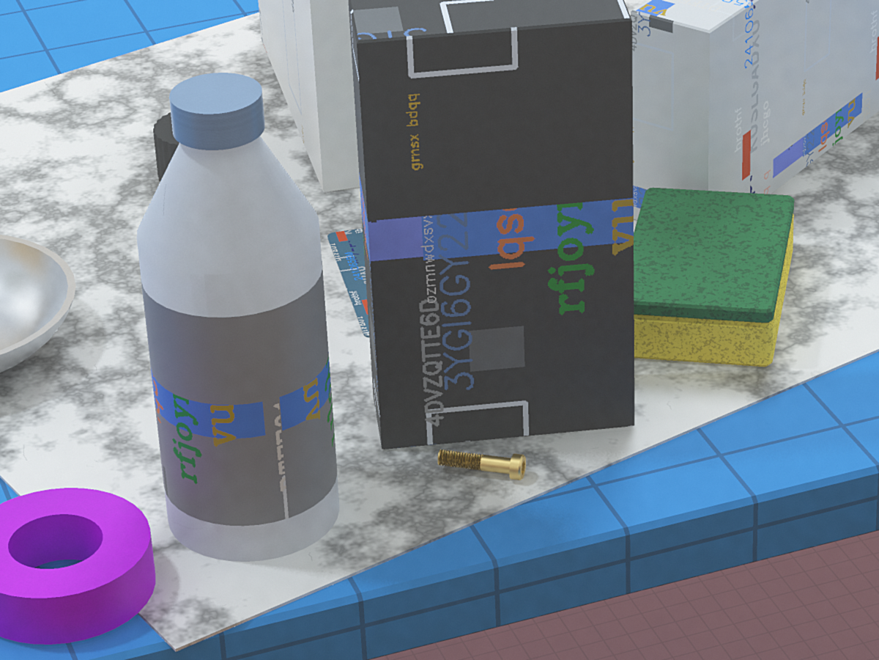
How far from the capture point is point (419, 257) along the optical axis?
38.59 inches

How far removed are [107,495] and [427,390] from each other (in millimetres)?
122

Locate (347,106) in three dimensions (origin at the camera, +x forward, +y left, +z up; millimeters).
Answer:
(1173, 38, 93)

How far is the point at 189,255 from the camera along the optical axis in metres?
0.91

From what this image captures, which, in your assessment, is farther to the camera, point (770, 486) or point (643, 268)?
point (643, 268)

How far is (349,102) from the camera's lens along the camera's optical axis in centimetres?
117.2

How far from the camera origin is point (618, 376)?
1.01 m

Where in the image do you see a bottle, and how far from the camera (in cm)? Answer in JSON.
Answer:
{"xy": [237, 334], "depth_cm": 91.7}

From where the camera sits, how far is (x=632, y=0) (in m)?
1.35

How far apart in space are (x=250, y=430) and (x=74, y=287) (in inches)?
6.85

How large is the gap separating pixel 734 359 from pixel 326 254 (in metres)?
0.19

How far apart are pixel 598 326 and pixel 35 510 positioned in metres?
0.21

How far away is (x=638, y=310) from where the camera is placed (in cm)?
105.4

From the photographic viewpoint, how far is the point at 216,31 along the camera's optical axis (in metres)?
1.34

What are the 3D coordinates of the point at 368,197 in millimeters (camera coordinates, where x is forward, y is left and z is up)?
(966, 24, 45)

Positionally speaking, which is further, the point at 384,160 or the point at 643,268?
the point at 643,268

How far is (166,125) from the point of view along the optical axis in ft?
3.94

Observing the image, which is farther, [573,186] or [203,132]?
[573,186]
